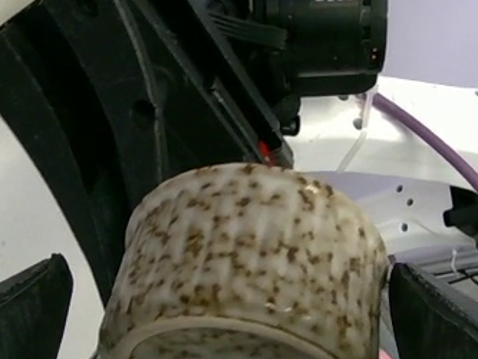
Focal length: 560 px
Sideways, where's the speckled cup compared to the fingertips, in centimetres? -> 0.4 cm to the right.
